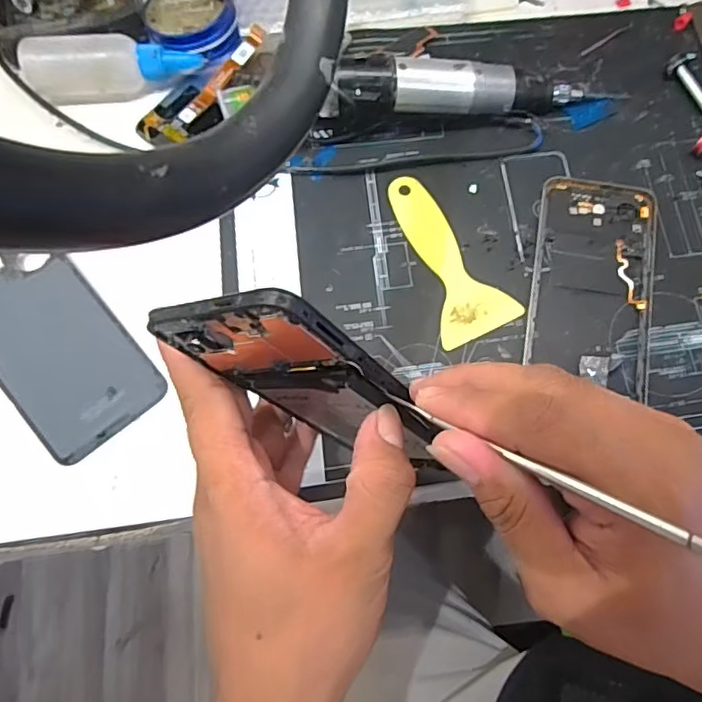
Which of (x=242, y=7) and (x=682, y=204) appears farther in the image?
(x=242, y=7)

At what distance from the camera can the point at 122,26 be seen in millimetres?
432

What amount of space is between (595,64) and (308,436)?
34.2 centimetres

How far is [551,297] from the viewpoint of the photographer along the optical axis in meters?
0.353

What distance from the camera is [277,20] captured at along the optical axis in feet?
1.408

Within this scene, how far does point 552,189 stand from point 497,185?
0.122ft

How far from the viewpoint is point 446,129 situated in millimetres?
402

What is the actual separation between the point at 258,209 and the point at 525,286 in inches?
7.22

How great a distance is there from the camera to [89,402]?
36.7 cm

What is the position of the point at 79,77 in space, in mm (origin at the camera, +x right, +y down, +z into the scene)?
(-175, -181, 423)

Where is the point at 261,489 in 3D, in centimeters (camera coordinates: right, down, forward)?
(-3.1, 5.2, 21.9)

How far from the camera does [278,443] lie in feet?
0.919

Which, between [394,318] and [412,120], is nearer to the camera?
[394,318]

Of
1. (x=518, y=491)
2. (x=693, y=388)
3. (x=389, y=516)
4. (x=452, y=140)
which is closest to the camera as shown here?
(x=518, y=491)

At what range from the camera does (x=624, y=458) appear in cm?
16.1

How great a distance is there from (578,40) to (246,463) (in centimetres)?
39.4

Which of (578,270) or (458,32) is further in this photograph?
(458,32)

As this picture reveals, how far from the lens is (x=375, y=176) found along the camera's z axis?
15.54 inches

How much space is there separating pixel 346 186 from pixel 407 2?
6.03 inches

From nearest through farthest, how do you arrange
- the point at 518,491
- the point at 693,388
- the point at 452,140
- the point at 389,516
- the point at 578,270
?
the point at 518,491
the point at 389,516
the point at 693,388
the point at 578,270
the point at 452,140

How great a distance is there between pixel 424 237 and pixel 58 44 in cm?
26.6

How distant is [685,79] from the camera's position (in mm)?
380

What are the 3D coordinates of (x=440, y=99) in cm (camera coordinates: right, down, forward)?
(6.1, -16.5, 37.5)
